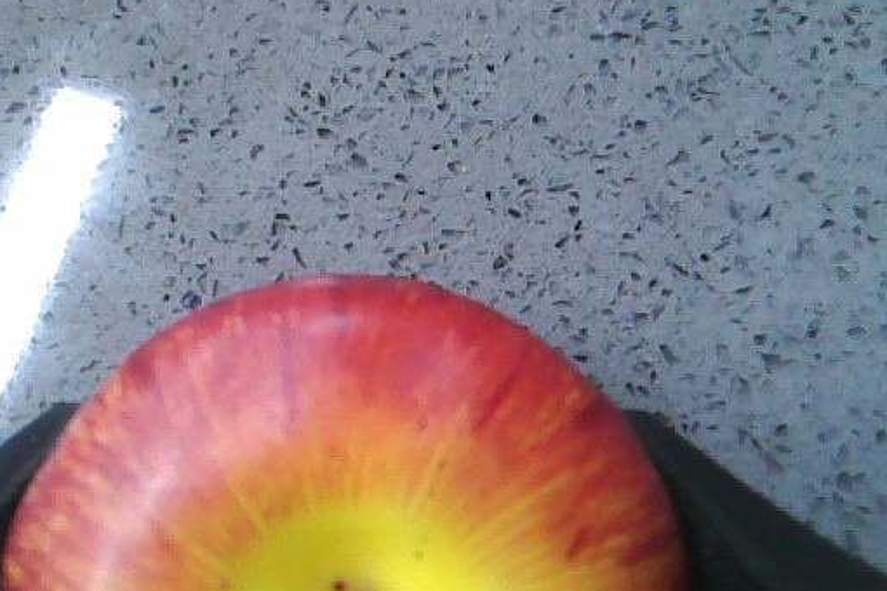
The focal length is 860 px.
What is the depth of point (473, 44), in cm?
15.9
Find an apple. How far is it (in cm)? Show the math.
Location: (345, 487)
Edges: (28, 487), (661, 487)
Span in the image = 661 - 28 = 633 px
Physical span ≈ 6.3 cm
Distance from the camera = focal length · physical span / span in the image = 860 · 6.3 / 633 = 8.6 cm
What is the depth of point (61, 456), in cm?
8.6
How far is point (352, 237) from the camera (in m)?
0.151
